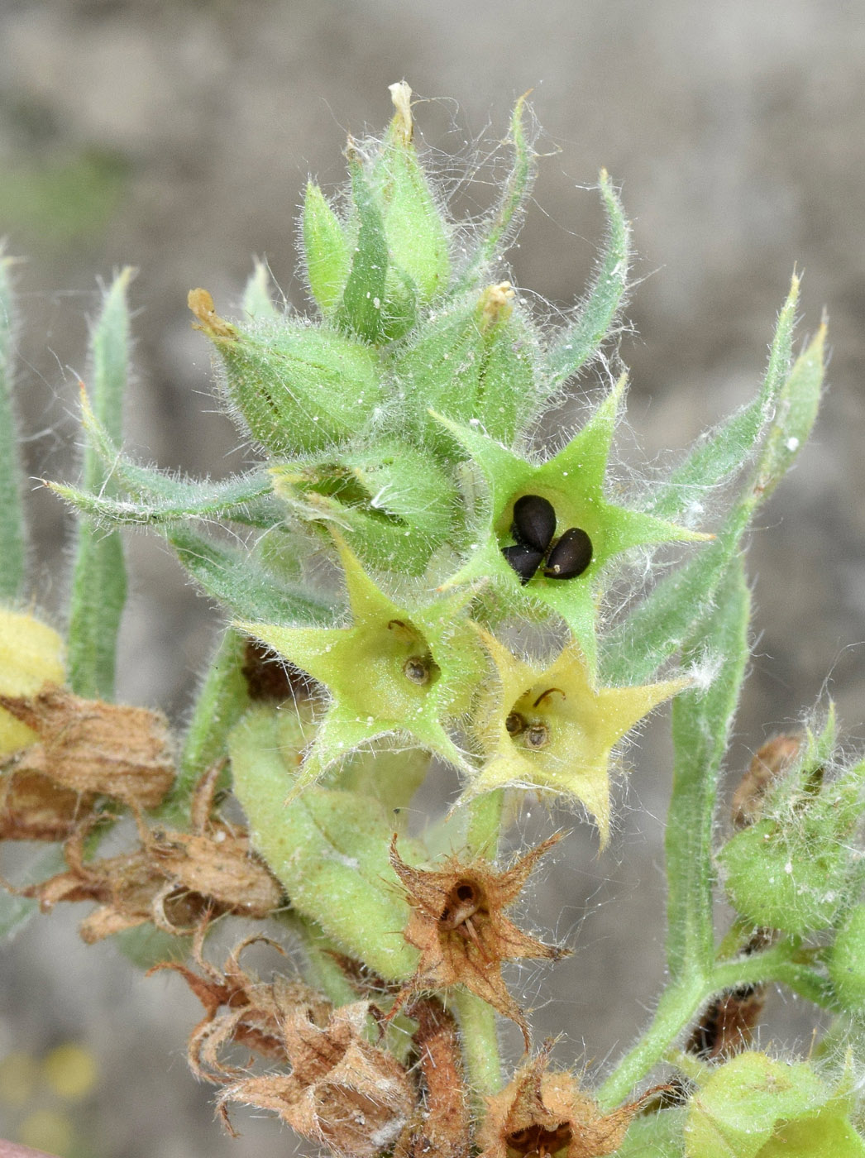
Question: Quick one: depth of the pair of black seeds? Tell me briefly.
Answer: About 8.9 centimeters from the camera.

Question: For my depth test, please say which of the point at (x=64, y=640) and the star-shaped calyx seen at (x=571, y=518) is the farther object. Tell me briefly.
Answer: The point at (x=64, y=640) sits farther back.

Question: What's the camera's distance to the green flower bud seen at (x=410, y=206)? Tell me briefly.
Answer: 9.7 centimeters or so.

Question: Between the dried brown calyx seen at (x=164, y=877) and the pair of black seeds seen at (x=543, y=544), what's the distance? Tell me briefly.
Answer: That's roughly 3.5 centimeters.

Question: Ranking the point at (x=550, y=526) and the point at (x=70, y=657) by distance from the camera, which comes out farther? Tell me briefly.
Answer: The point at (x=70, y=657), it's more distant.

Question: What depth would a depth sensor at the camera report for the dried brown calyx seen at (x=164, y=877)? Tell me briefly.
Answer: The depth is 10.5 centimeters.

Question: What is the depth value of the point at (x=27, y=633)? Tell me briefly.
Answer: The camera is 11.5 centimeters from the point at (x=27, y=633).

